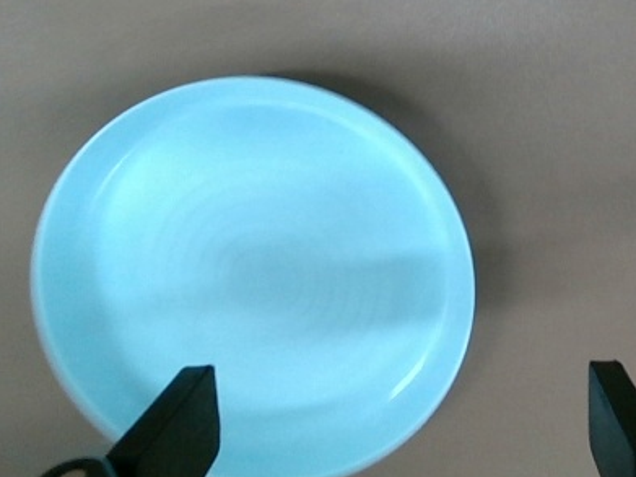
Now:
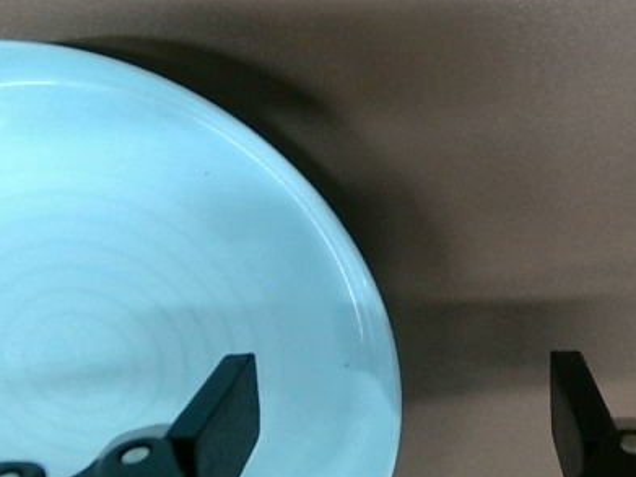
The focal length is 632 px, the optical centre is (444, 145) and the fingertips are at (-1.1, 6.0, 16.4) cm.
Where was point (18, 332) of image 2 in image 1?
[225, 263]
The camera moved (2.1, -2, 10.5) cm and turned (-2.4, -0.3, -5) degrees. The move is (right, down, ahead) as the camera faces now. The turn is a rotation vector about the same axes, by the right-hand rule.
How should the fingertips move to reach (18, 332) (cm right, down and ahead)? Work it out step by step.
In image 1: (225, 263)
Lens distortion: small
Corrected for the turn = (225, 263) rotated by (2.4, 0.3, 5) degrees = (222, 216)
Parallax in x = 222 − 18 = 204 px
Pixels from centre = 222 − 444 = -222 px
Depth = (focal length × move right − pixels from centre × move ahead) ÷ parallax = (632 × 2.1 − (-222) × 10.5) ÷ 204 = (1327.2 − (-2331)) ÷ 204 = 3658.2 ÷ 204 = 17.9 cm
Right of the camera ≈ -12.2 cm
Down from the camera ≈ 5.4 cm
Offset = (right, down, depth) − fingertips = (-12.2, 5.4, 17.9) − (-1.1, 6.0, 16.4) = (-11.1, -0.6, 1.5) cm
Between the fingers? no
